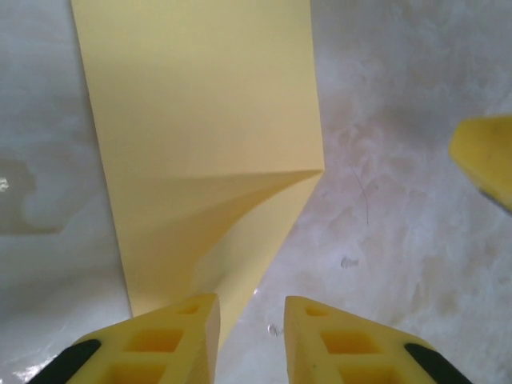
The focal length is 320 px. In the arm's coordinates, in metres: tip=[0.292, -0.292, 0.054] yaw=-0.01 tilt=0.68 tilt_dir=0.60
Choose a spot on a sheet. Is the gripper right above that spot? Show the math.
Sheet: at (208, 120)
Where the gripper would land: (197, 271)
Error right in the picture ≈ 0.004 m
Error up in the picture ≈ 0.061 m
Picture right, in the arm's axes = (cos(yaw), sin(yaw)) = (cos(-0.01), sin(-0.01)) = (1.000, -0.010)
Picture up, in the arm's axes = (-sin(yaw), cos(yaw)) = (0.010, 1.000)
Move = error right · picture right + error up · picture up = 0.004 · (1.000, -0.010) + 0.061 · (0.010, 1.000) = (0.005, 0.061) m
New position = tip + move = (0.292, -0.292) + (0.005, 0.061) = (0.297, -0.231) m
Length of the move = √(0.005² + 0.061²) = 0.061 m
Lined up (within 0.02 m)? 0.061 ≥ 0.02, so no
